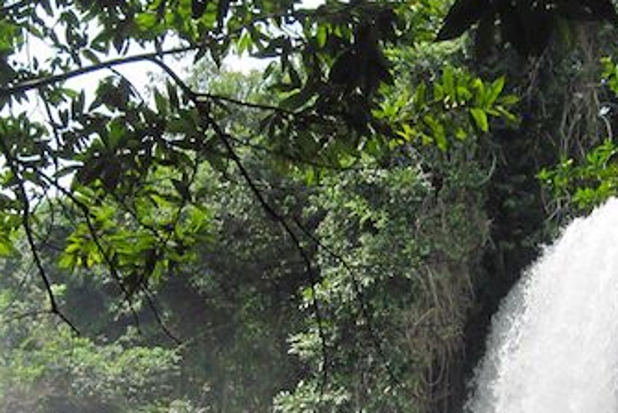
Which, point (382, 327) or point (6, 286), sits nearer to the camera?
point (382, 327)

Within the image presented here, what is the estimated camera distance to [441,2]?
370cm

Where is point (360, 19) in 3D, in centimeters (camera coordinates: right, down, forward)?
(12, -43, 292)

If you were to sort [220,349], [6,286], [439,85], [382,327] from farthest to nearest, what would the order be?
[6,286] → [220,349] → [382,327] → [439,85]

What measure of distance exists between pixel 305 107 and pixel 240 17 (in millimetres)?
497

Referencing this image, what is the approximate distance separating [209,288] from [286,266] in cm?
134

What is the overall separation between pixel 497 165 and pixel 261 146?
14364 mm

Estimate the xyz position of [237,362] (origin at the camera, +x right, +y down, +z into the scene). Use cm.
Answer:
(-108, 235, 1907)

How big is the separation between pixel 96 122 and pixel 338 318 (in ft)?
43.3

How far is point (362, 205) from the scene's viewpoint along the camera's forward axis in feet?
52.9

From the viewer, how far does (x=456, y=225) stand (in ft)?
54.0

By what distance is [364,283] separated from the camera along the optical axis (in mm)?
16107

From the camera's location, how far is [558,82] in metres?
16.9

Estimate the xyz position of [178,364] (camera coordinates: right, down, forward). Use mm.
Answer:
(-2053, 2480, 19955)

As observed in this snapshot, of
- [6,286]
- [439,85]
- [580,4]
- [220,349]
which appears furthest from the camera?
[6,286]

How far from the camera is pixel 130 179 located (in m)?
3.25

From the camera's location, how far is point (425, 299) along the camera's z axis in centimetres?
1645

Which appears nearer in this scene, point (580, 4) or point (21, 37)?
point (580, 4)

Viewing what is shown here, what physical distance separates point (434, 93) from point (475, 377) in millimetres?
13282

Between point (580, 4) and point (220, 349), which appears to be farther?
point (220, 349)

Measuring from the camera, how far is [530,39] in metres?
2.25

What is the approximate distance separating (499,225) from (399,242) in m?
1.80

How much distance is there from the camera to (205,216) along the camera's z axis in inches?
141
